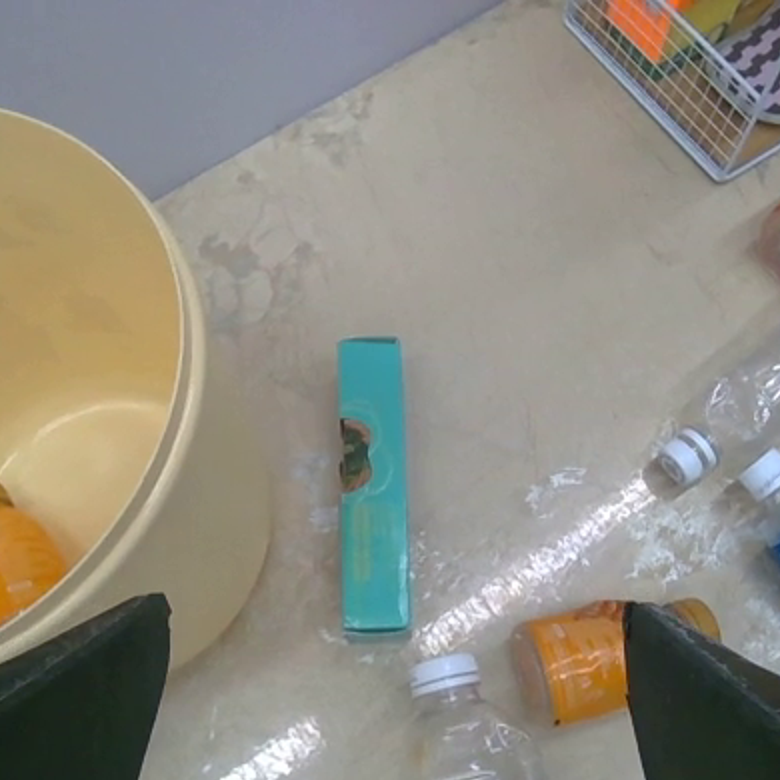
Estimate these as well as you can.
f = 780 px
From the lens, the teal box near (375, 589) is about 45.2 cm away.
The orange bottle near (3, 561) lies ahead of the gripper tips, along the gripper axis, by 17.5 cm.
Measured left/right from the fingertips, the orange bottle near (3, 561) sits 22.9 cm to the left.
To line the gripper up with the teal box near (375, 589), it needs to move 2.5 cm to the left.
